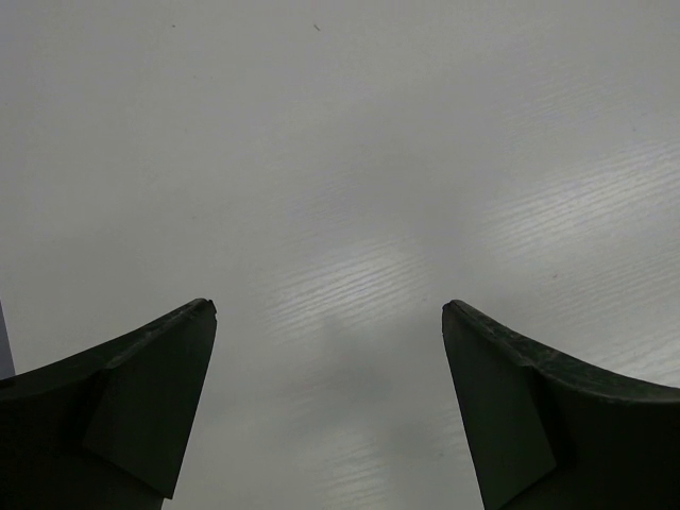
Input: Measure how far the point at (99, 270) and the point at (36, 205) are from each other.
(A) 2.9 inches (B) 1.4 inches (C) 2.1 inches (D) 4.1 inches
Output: A
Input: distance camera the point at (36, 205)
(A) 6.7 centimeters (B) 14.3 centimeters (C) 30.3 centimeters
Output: C
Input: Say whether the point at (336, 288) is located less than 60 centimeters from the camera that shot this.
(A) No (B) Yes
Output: B
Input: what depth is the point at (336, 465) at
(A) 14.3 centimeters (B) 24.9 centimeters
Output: B
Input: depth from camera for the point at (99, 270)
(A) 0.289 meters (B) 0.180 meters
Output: A
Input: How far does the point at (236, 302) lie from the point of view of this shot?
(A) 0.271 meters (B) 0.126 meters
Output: A
